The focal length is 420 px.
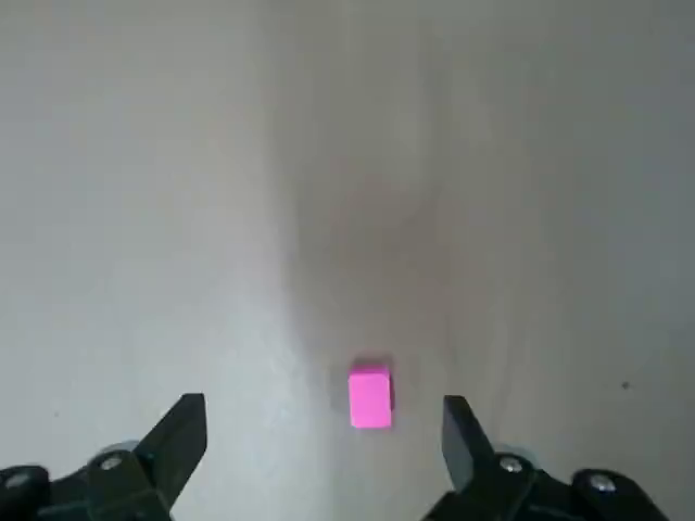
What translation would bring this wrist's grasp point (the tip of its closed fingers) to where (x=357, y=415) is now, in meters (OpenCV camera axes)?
(0.013, 0.034, 0.084)

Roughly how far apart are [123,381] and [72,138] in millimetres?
149

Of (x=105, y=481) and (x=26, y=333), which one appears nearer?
(x=105, y=481)

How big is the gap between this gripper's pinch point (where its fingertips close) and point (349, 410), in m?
0.105

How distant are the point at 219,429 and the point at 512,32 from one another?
28.4 centimetres

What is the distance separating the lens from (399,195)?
23.7 cm

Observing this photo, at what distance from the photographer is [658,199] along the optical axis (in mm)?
228

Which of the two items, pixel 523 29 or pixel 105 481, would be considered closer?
pixel 105 481

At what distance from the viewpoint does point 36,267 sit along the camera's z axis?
255 mm

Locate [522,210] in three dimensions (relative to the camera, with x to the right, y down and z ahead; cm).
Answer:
(9.6, -3.1, 23.3)

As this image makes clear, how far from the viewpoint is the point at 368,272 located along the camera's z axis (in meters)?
0.243

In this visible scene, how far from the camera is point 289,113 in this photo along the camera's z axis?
23.5 cm

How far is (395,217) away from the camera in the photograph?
0.238 metres

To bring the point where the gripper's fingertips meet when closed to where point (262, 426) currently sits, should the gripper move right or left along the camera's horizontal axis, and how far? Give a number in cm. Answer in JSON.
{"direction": "left", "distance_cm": 4.5}

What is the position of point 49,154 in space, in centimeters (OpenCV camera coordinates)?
(-17.7, -6.6, 24.6)

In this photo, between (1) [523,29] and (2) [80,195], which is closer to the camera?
(1) [523,29]

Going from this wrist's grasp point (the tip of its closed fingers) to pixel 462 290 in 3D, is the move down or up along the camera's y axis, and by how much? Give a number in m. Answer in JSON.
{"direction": "up", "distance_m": 0.037}

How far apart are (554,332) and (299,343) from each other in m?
0.148

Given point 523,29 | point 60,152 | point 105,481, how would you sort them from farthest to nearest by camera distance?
point 60,152
point 523,29
point 105,481

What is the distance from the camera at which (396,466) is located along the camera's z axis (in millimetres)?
257

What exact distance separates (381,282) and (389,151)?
0.074 meters

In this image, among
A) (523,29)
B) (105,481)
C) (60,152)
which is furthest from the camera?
(60,152)

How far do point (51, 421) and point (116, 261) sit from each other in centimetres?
11.6

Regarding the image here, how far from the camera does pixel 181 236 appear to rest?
247mm

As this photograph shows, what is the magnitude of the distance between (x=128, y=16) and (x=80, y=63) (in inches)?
1.51

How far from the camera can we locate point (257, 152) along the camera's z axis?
0.239 metres

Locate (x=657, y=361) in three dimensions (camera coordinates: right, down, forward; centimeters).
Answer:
(17.6, 5.5, 23.8)
